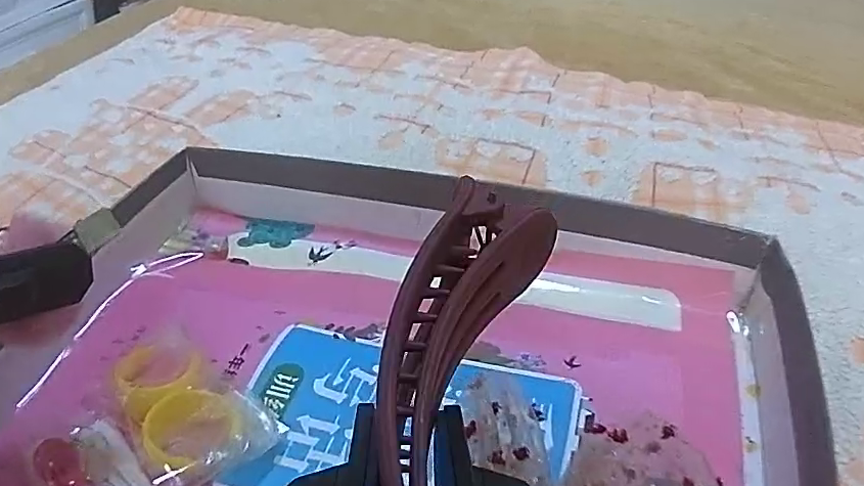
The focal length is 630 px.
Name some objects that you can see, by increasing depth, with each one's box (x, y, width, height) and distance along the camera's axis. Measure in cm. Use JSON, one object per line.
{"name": "yellow ring", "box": [142, 389, 98, 83], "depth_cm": 20.8}
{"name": "yellow ring", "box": [112, 345, 91, 84], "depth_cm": 21.3}

